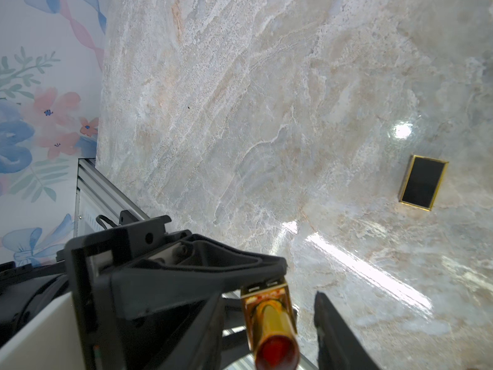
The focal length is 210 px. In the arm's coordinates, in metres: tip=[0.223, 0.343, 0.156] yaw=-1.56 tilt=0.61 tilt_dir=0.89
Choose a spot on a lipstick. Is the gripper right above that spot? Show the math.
Lipstick: at (271, 322)
Going straight down, the gripper lands at: (273, 302)
Error right in the picture ≈ 0.006 m
Error up in the picture ≈ 0.002 m
Picture right, in the arm's axes = (cos(yaw), sin(yaw)) = (cos(-1.56), sin(-1.56)) = (0.011, -1.000)
Picture up, in the arm's axes = (-sin(yaw), cos(yaw)) = (1.000, 0.011)
Move = error right × picture right + error up × picture up = 0.006 × (0.011, -1.000) + 0.002 × (1.000, 0.011) = (0.002, -0.006) m
Goal = tip + move = (0.223, 0.343) + (0.002, -0.006) = (0.225, 0.337) m
Length of the move = √(0.002² + (-0.006)²) = 0.006 m
Lined up (within 0.02 m)? 0.006 < 0.02, so yes
